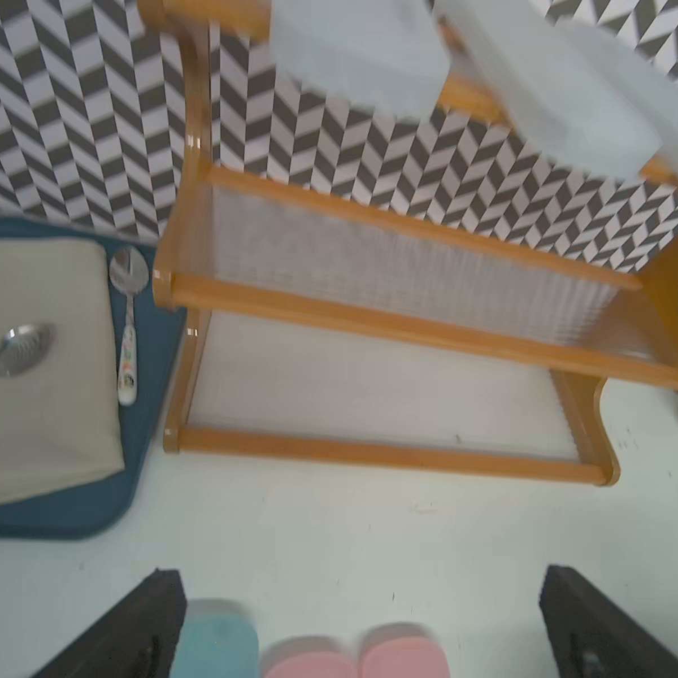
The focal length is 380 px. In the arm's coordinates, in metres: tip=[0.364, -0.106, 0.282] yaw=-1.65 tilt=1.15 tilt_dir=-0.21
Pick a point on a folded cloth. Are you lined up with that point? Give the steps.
Folded cloth: at (15, 375)
Where the gripper would land if it went straight down: (251, 646)
Offset right in the picture ≈ -0.239 m
Offset up in the picture ≈ 0.185 m
Picture right, in the arm's axes = (cos(yaw), sin(yaw)) = (cos(-1.65), sin(-1.65)) = (-0.079, -0.997)
Picture up, in the arm's axes = (-sin(yaw), cos(yaw)) = (0.997, -0.079)
Move = offset right × picture right + offset up × picture up = -0.239 × (-0.079, -0.997) + 0.185 × (0.997, -0.079) = (0.203, 0.224) m
Target = tip + move = (0.364, -0.106) + (0.203, 0.224) = (0.567, 0.118) m
Distance to move = √(0.203² + 0.224²) = 0.302 m
Lined up (within 0.02 m)? 0.302 ≥ 0.02, so no
